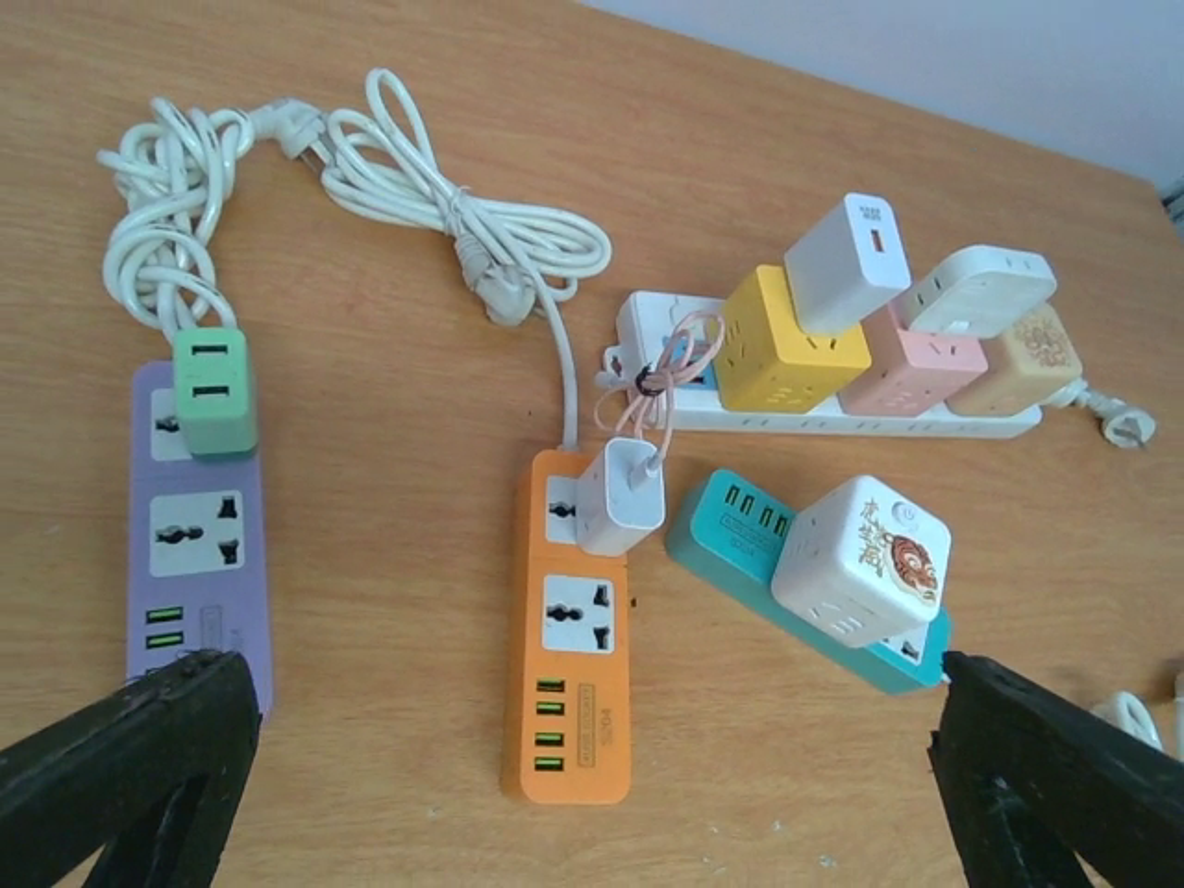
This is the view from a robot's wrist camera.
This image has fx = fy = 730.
Counting the purple power strip located at column 195, row 605 and the orange power strip located at column 565, row 757, how many lie further right in the image than the orange power strip located at column 565, row 757: one or none?
Answer: none
If this photo were rotated 90 degrees clockwise, would the purple power strip located at column 195, row 605 be above or below the teal power strip located at column 729, row 528?
Answer: above
For an observer opposite the camera and looking at it, does the green adapter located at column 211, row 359 appear to the left of the orange power strip located at column 565, row 757?
Answer: no
